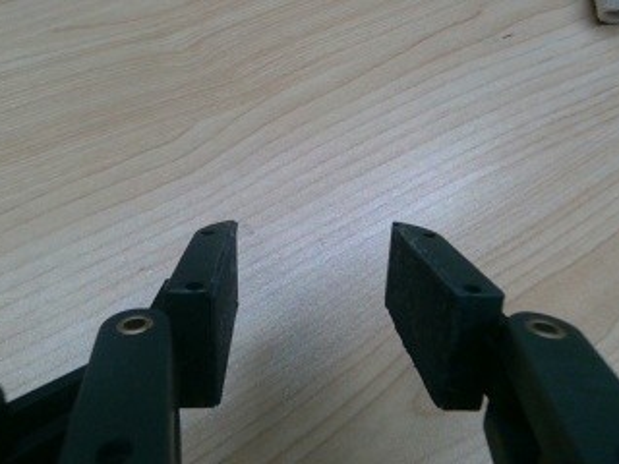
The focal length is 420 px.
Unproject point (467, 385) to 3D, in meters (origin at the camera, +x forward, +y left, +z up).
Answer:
(0.077, -0.028, -0.027)

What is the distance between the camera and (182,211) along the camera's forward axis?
148 millimetres

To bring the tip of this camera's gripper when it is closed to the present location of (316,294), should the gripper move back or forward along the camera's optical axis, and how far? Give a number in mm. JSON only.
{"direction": "forward", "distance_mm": 21}

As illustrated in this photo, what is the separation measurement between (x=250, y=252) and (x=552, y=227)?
105 mm

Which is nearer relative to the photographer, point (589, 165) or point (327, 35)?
point (589, 165)

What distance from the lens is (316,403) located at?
0.118m

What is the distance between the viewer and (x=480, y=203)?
0.515 ft

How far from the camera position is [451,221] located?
152 millimetres

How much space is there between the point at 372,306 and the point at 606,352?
7.0 cm

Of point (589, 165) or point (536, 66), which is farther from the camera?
point (536, 66)

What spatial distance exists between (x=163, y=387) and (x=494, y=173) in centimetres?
14.8

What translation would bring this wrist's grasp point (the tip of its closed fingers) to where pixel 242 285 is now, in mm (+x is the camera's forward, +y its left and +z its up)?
(21, 21, -10)

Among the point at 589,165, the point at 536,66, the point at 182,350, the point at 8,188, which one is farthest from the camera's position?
the point at 536,66

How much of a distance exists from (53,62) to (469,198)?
7.50 inches

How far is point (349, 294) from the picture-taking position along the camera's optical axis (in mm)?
136

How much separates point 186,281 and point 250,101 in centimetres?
12.2

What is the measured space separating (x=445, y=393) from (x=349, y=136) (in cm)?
11.5

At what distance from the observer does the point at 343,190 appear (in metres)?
0.156

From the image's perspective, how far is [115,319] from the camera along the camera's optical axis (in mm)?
67

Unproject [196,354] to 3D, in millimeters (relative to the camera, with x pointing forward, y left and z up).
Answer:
(73, 20, -22)

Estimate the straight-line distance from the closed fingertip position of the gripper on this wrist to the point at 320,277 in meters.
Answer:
0.026

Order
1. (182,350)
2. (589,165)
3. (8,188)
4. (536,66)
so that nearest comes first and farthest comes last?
1. (182,350)
2. (8,188)
3. (589,165)
4. (536,66)

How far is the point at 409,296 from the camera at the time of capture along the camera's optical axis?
9.2 centimetres

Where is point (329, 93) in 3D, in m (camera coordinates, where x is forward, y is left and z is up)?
(0.182, -0.008, 0.060)

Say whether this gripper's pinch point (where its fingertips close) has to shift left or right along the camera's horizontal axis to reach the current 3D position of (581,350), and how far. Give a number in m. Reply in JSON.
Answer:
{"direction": "right", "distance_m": 0.040}

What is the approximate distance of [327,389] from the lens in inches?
4.74
